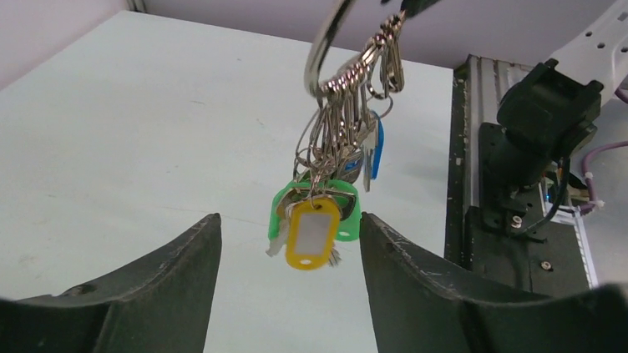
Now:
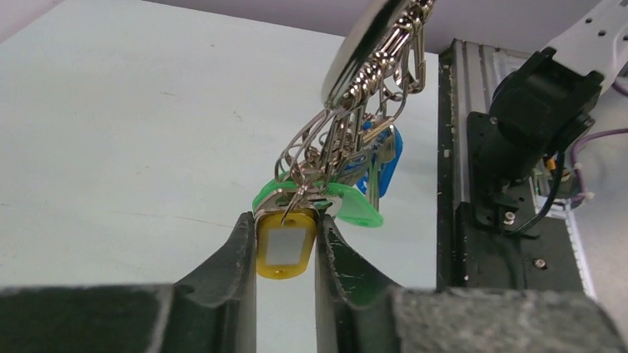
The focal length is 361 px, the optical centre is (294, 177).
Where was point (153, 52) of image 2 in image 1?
[184, 65]
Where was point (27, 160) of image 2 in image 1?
[71, 158]
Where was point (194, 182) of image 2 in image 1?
[219, 181]
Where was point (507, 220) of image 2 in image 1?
[514, 224]
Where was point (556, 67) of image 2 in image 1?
[560, 77]
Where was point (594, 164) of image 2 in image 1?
[606, 175]
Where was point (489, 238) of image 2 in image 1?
[496, 240]
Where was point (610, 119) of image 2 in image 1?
[622, 131]
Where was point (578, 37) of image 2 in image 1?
[578, 49]
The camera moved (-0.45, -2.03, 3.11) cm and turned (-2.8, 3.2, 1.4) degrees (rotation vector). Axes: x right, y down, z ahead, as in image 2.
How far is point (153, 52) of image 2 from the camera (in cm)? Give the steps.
Same point in image 1: (184, 65)
Lens distortion: small
Without the rotation = (184, 65) rotated by (2.8, -3.2, -1.4) degrees = (156, 46)
Parallax in y = 46 - 52 = -6 px, too small to triangulate
Estimated depth ~ 58.5 cm
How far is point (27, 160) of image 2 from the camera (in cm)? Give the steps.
Same point in image 1: (71, 158)
Lens distortion: small
Without the rotation = (71, 158) rotated by (2.8, -3.2, -1.4) degrees = (41, 145)
Parallax in y = 145 - 160 = -15 px
Pixels from centre = 145 - 177 = -32 px
Depth = (focal length * move down - pixels from centre * move ahead) / parallax = (361 * (-2.03) - (-32) * 3.11) / (-15) = (-732.83 - (-99.52)) / (-15) = -633.31 / (-15) = 42.2 cm
